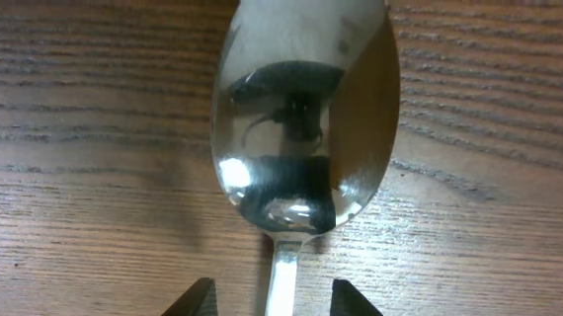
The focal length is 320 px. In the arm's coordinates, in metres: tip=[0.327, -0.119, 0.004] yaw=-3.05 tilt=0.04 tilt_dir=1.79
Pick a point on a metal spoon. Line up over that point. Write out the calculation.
Metal spoon: pixel (301, 118)
Spot straight below the gripper: (269, 267)
Gap right in the picture ≈ 0.008 m
Gap up in the picture ≈ 0.053 m
Picture right, in the arm's axes = (cos(yaw), sin(yaw)) = (cos(-3.05), sin(-3.05)) = (-0.996, -0.091)
Picture up, in the arm's axes = (-sin(yaw), cos(yaw)) = (0.091, -0.996)
Move = gap right * picture right + gap up * picture up = 0.008 * (-0.996, -0.091) + 0.053 * (0.091, -0.996) = (-0.003, -0.054) m
Target = tip + move = (0.327, -0.119) + (-0.003, -0.054) = (0.324, -0.173) m
Length of the move = sqrt((-0.003)^2 + (-0.054)^2) = 0.054 m
Lined up before the move (within 0.02 m)? 0.054 >= 0.02, so no
